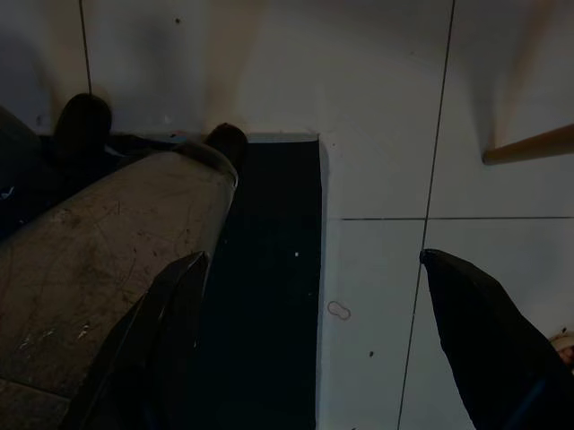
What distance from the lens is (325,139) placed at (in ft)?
2.113

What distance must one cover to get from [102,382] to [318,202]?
60.8 cm

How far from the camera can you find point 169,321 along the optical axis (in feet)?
0.262

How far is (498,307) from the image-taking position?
3.19 inches

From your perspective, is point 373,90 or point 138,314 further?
point 373,90

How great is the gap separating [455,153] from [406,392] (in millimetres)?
518

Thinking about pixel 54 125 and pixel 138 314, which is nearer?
pixel 138 314

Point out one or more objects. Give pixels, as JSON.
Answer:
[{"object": "dark mat", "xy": [270, 296]}]

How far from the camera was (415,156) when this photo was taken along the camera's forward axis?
0.670 m

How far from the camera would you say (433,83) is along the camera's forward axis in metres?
0.650

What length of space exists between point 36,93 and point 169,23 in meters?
0.240

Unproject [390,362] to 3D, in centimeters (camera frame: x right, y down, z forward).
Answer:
(21.7, 32.2, 76.6)

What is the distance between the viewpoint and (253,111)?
24.39 inches

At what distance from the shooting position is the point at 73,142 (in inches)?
22.31

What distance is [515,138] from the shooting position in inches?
26.92

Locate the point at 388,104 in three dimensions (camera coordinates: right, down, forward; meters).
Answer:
(0.180, -0.188, 0.648)

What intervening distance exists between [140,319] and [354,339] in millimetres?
731
